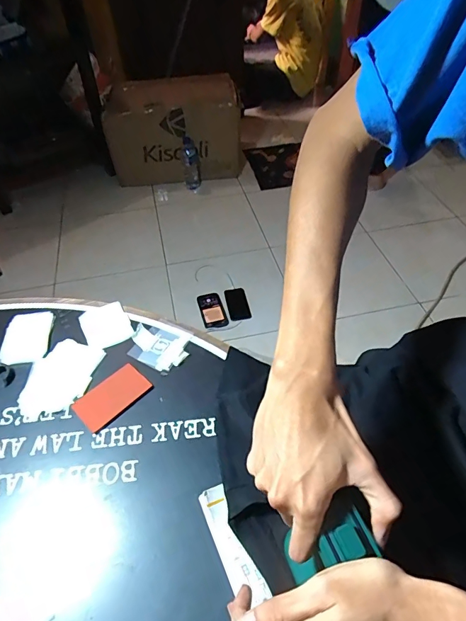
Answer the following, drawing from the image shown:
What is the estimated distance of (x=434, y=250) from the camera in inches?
58.64

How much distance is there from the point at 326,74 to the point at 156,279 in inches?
71.12

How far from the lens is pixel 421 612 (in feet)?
0.836

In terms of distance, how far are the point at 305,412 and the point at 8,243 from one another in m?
1.579

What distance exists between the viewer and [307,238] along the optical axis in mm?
364

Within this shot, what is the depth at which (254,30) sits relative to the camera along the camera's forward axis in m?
2.398

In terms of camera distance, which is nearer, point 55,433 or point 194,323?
point 55,433

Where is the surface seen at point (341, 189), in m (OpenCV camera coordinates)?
(0.099, -0.110, 0.366)

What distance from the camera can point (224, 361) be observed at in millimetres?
520

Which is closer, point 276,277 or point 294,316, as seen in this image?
point 294,316

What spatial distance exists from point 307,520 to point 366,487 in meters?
0.052

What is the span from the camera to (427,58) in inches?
10.19

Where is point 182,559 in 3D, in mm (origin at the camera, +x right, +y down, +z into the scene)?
(-47, 233, 371)

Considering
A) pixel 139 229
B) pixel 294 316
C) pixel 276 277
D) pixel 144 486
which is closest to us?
pixel 294 316

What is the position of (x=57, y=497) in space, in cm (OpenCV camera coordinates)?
(-18.1, 19.3, 41.2)

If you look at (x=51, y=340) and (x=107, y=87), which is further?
(x=107, y=87)

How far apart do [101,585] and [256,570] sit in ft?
0.464

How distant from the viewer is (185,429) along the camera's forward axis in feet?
1.503

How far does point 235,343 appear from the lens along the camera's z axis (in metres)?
1.208

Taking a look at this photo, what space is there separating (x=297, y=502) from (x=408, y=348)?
12.00 inches

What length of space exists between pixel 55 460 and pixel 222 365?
0.217 metres

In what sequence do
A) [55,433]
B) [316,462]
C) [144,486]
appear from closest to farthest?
[316,462] → [144,486] → [55,433]

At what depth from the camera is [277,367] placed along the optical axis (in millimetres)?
340
